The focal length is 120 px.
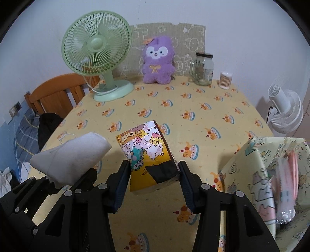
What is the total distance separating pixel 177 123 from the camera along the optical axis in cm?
28.3

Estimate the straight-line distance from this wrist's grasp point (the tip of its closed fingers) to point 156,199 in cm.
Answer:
7.1

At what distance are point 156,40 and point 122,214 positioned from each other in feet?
1.917

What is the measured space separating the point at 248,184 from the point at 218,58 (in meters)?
0.586

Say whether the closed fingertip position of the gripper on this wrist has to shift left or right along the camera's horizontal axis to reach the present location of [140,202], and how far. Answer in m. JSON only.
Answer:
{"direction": "left", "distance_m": 0.021}

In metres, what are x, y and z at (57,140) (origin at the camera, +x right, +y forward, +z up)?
(-0.288, 0.270, -0.021)

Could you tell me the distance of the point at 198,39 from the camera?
394 mm

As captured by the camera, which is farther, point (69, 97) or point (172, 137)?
point (69, 97)

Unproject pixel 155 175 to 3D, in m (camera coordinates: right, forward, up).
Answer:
(0.001, 0.097, -0.035)

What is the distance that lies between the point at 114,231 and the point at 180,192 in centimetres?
11.9

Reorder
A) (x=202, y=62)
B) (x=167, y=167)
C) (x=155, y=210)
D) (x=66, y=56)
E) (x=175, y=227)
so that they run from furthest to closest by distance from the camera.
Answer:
(x=202, y=62), (x=66, y=56), (x=155, y=210), (x=175, y=227), (x=167, y=167)

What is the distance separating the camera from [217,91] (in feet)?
1.335

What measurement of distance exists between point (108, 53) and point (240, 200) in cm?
39.7

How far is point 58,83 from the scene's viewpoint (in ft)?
1.823

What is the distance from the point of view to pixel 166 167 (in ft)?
0.338

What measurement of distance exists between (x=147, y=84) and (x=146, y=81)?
0.013 metres

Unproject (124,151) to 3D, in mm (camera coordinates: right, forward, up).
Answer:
(-30, 119, -18)

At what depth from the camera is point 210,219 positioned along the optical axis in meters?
0.046

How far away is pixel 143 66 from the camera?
451mm

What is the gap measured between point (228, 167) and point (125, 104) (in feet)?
1.084

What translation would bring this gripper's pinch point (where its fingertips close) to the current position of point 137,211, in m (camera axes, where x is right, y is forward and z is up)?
(-0.026, 0.020, -0.079)

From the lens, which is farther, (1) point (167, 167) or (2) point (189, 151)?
(2) point (189, 151)

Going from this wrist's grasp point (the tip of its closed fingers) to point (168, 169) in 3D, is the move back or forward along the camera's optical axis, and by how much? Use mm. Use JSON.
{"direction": "back", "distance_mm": 27}

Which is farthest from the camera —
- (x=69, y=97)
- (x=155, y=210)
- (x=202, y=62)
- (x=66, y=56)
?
(x=69, y=97)

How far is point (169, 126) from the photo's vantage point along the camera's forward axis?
277 millimetres

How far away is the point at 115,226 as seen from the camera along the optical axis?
0.130 m

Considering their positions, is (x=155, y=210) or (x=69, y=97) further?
(x=69, y=97)
